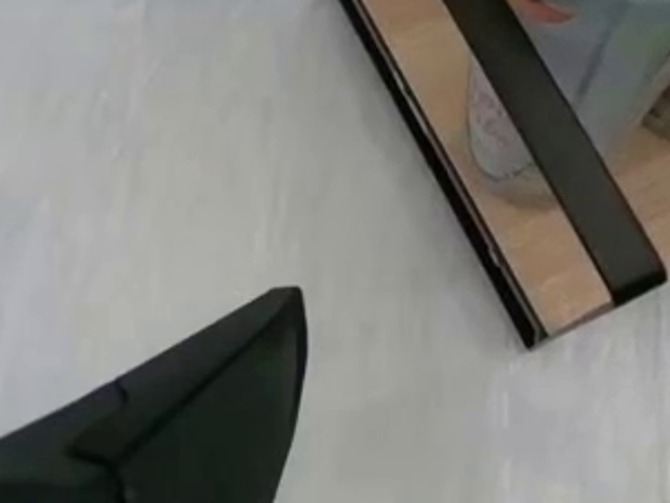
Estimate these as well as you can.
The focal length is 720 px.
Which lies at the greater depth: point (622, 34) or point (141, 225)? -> Point (141, 225).
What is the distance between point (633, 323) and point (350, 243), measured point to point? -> About 12.5 centimeters.
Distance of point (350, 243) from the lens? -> About 31.1 centimeters.
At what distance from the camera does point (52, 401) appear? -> About 31.9 centimeters.
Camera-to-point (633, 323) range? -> About 28.7 centimeters.
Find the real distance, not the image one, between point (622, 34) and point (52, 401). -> About 27.6 centimeters.
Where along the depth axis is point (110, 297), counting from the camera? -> About 32.4 centimeters.
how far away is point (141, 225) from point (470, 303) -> About 14.6 centimeters.
